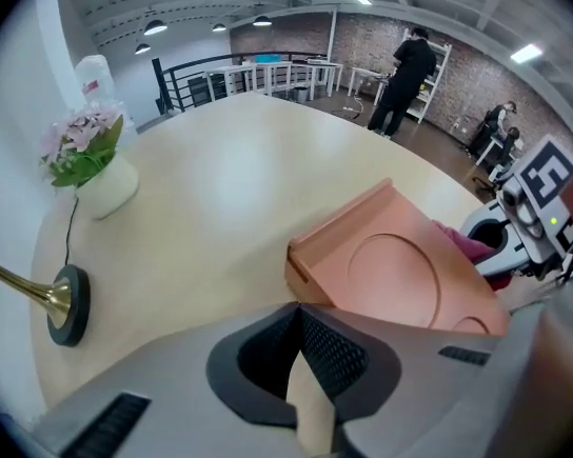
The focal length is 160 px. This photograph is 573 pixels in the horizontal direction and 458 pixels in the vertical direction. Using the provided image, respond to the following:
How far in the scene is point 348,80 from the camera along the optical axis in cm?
325.9

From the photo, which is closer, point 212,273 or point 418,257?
point 418,257

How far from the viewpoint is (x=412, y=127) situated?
2.45m

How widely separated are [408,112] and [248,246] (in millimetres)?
4804

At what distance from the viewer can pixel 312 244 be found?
11.4 centimetres

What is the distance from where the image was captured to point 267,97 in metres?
0.53

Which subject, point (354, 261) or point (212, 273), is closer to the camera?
point (354, 261)

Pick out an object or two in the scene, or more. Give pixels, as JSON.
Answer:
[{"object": "person", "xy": [411, 62]}]

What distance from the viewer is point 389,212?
13.1cm

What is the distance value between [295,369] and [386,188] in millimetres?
203

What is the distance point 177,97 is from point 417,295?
3717mm

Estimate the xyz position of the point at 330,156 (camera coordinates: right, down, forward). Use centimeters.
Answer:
(8.8, -14.9, 30.0)

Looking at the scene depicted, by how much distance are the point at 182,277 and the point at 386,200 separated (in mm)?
241

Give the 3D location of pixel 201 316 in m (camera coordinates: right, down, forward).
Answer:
(-0.091, 0.093, 0.148)

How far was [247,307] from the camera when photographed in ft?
0.51

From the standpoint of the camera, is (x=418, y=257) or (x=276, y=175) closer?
(x=418, y=257)

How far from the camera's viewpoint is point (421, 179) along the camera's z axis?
27.6 cm

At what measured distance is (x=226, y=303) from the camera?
0.516 ft
